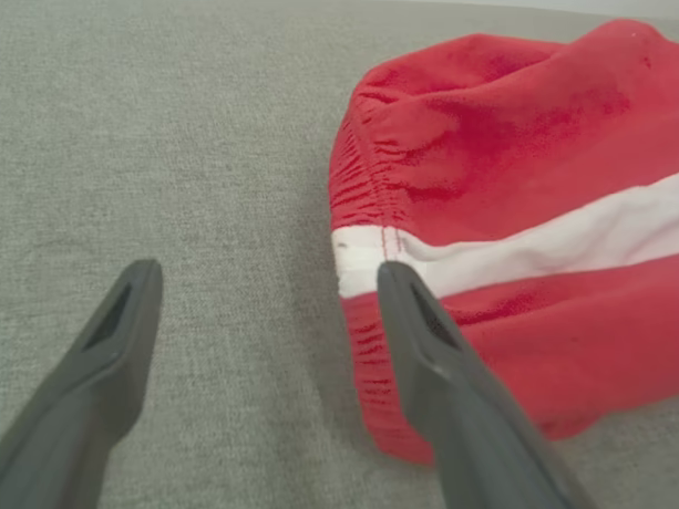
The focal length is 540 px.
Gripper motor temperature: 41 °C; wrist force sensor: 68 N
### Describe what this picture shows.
Two dark gripper fingers reach over a gray fabric surface toward a red piece of clothing with a white stripe and a gathered edge.

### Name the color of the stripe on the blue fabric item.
White, but the fabric is red.

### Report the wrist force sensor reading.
68 N

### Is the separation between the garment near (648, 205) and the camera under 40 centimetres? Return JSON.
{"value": true}

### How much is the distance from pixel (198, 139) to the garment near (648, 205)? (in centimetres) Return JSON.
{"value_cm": 16.2}

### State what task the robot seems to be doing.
Picking up or folding clothing.

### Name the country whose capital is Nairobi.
Kenya

